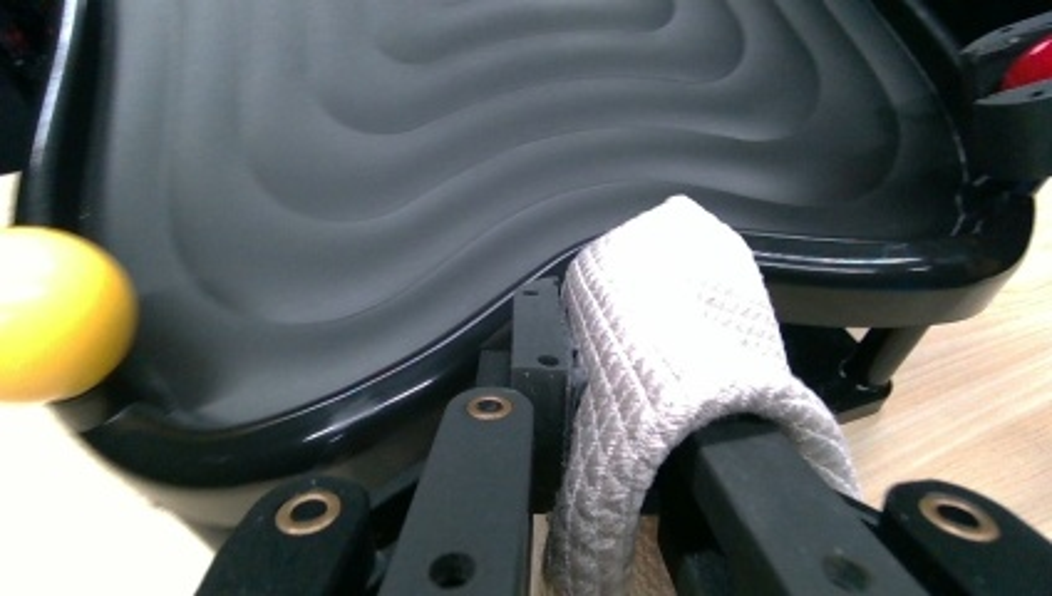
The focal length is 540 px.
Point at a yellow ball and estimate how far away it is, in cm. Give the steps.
Location: (68, 294)
Edges: (68, 234), (68, 396)
Apparent size = 396 - 234 = 162 px
Real size ≈ 2.9 cm
Depth = focal length * real size / apparent size = 540 * 2.9 / 162 = 9.7 cm
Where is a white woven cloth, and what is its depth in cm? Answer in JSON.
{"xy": [681, 353], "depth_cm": 7.4}
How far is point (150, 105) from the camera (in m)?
0.150
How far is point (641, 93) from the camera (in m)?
0.168
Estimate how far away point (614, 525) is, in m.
0.072
